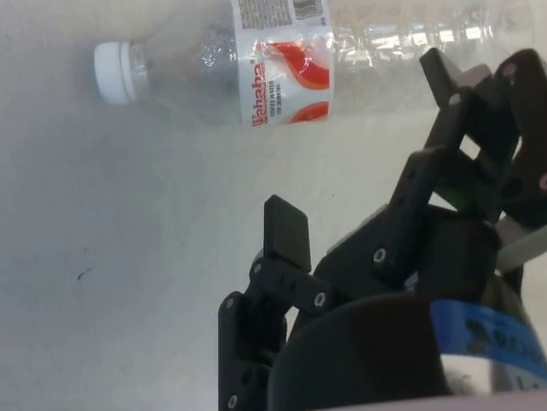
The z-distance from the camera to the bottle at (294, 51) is 28.5 cm.
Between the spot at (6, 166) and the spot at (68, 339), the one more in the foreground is the spot at (6, 166).
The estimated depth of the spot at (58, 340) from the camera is 49.2 cm.
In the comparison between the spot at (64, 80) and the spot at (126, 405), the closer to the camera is the spot at (64, 80).
